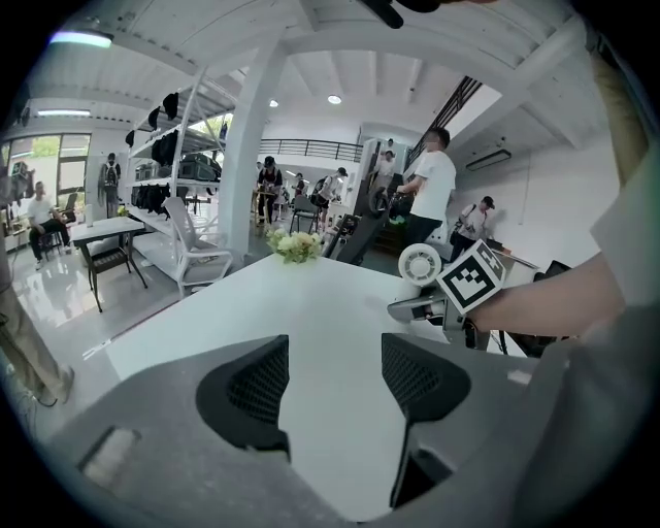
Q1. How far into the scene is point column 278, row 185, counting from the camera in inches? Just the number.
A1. 110

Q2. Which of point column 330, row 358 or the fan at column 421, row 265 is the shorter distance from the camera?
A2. point column 330, row 358

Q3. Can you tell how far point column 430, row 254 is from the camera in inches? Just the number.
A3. 9

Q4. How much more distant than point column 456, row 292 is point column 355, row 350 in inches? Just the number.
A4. 2

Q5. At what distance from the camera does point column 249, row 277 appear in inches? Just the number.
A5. 14

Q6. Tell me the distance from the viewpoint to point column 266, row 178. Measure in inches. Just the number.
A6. 103

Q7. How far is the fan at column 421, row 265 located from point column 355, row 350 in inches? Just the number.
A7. 7

